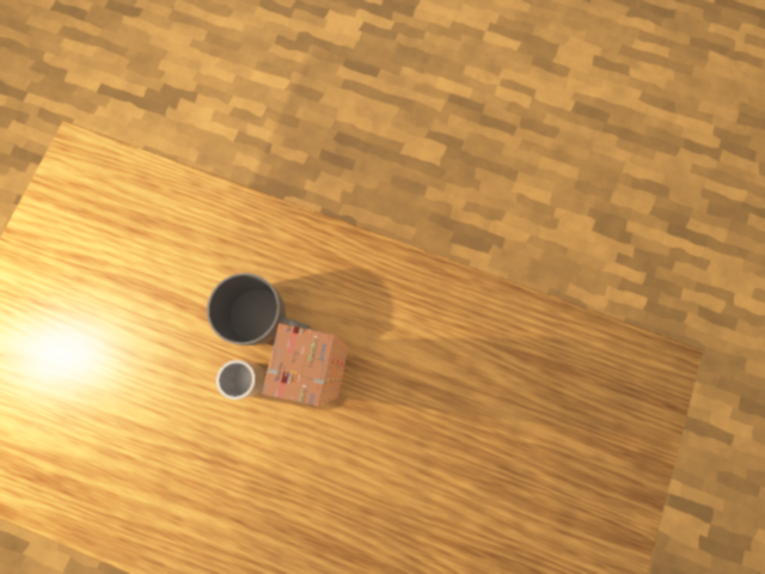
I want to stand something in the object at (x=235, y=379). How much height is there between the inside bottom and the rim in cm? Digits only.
6.1

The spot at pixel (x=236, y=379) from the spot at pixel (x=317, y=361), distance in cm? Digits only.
25.2

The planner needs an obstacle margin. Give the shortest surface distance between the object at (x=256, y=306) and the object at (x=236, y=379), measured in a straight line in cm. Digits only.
2.0

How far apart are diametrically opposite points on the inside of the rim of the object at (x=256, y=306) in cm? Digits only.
9.0

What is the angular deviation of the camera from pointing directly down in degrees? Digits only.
11

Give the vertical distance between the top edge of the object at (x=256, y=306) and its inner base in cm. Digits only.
7.3

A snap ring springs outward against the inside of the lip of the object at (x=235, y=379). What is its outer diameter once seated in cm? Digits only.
4.4

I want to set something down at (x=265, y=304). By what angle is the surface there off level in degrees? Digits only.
0

